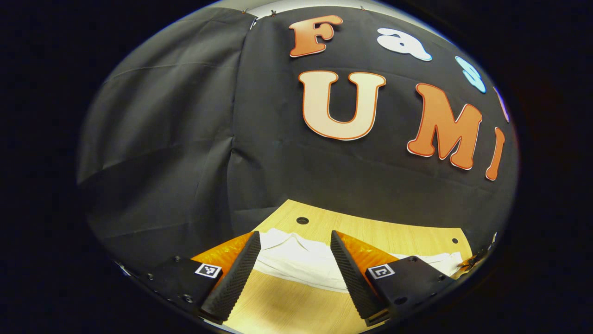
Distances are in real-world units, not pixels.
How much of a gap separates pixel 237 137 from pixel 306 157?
0.337m

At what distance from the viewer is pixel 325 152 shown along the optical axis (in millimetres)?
607

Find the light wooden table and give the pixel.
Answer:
[287,306]

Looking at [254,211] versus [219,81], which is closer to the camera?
[219,81]

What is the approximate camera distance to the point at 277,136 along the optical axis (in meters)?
0.664

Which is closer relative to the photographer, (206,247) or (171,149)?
(171,149)

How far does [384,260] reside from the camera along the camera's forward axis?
7.5 cm

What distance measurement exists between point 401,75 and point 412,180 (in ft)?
1.539

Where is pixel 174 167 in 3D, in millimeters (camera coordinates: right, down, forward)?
(-519, -9, 479)

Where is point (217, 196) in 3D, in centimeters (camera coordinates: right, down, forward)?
(-38.9, 15.7, 65.3)

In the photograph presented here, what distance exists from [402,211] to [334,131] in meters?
0.526

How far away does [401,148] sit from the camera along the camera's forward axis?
448 mm

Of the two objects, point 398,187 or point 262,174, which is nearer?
point 398,187

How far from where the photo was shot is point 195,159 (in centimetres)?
54.5

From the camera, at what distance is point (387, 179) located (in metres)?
0.526

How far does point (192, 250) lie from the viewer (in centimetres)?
54.9

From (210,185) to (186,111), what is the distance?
398 mm

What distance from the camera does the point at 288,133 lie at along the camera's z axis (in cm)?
64.1
